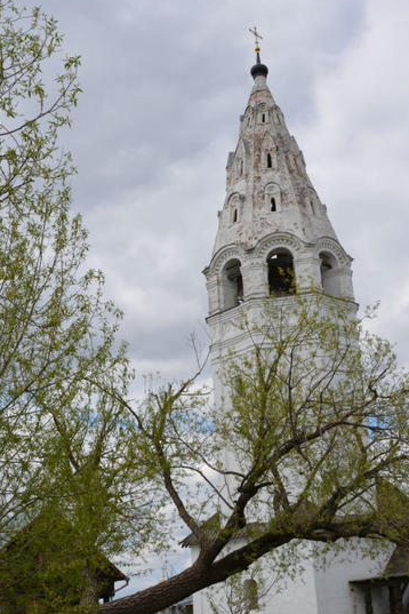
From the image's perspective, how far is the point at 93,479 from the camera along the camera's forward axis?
8.08m

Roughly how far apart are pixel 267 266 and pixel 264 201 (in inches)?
90.9

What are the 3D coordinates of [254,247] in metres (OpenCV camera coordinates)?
(1.56, -1.87, 24.67)

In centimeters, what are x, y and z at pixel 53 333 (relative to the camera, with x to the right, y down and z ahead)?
(-131, 23, 686)

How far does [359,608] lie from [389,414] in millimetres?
12260

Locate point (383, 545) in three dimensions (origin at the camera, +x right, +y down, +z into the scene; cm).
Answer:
(311, 415, 1369)

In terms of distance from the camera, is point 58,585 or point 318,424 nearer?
point 58,585

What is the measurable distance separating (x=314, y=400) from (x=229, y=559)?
2.58 meters

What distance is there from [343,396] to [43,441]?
6.36 metres

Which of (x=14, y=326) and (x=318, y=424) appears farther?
(x=318, y=424)

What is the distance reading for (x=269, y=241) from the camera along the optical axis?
24768mm

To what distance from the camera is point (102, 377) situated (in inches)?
381

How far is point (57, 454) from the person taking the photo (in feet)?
22.6

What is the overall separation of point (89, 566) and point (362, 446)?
4276mm

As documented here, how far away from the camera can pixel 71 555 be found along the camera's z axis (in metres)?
6.88

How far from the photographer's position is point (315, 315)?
12377 millimetres

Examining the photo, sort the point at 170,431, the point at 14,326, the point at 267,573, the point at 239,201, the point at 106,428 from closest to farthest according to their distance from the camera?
the point at 14,326 → the point at 106,428 → the point at 170,431 → the point at 267,573 → the point at 239,201

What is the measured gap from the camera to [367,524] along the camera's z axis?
11310mm

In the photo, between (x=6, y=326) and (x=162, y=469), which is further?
(x=162, y=469)

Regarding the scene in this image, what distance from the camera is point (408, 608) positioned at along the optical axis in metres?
22.1

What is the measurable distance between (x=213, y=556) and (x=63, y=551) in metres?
4.84

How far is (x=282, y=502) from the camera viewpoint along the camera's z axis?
1118 cm

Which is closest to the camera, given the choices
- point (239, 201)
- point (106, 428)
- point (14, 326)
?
point (14, 326)
